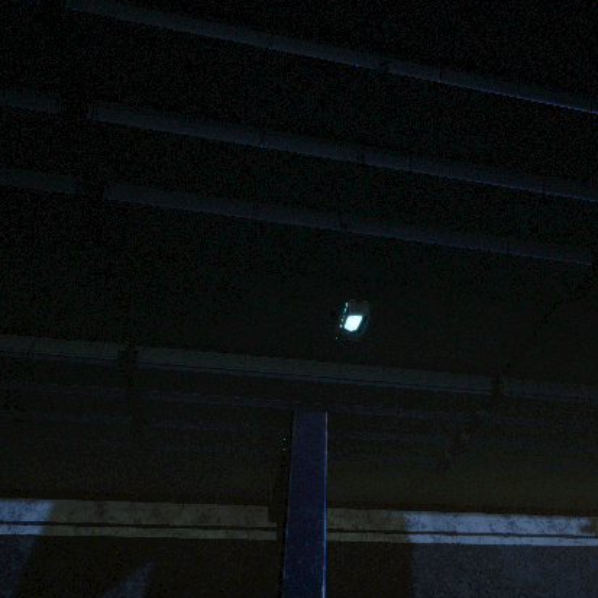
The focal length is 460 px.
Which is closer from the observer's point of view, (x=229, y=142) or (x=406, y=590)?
(x=229, y=142)

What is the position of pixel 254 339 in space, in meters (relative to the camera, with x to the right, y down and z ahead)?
(-0.62, 0.57, 7.20)

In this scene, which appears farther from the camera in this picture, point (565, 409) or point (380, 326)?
point (565, 409)

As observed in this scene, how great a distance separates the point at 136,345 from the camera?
293 inches

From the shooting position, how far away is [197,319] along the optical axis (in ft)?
22.6

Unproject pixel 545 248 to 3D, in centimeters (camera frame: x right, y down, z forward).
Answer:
(303, -62, 531)

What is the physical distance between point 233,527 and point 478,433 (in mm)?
6253

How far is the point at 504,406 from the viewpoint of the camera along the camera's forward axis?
8.05 metres

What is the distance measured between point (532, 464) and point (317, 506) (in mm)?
5526

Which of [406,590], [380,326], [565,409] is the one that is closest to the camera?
[380,326]

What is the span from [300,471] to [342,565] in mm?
5209

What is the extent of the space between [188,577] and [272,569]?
1772 mm

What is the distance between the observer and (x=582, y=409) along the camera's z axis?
8041 millimetres

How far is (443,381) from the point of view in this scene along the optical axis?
25.4 feet

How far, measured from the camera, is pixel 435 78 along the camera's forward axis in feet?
12.4

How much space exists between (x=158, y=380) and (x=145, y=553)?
5612 millimetres

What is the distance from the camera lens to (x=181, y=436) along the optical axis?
921 cm

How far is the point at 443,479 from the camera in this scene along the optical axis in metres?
11.2

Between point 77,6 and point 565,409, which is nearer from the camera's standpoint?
point 77,6

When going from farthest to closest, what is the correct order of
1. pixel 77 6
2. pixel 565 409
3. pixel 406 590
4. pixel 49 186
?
1. pixel 406 590
2. pixel 565 409
3. pixel 49 186
4. pixel 77 6

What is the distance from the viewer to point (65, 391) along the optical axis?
8.14 meters

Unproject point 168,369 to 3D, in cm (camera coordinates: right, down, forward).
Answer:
(-191, 102, 751)

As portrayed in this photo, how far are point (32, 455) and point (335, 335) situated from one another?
21.8 ft
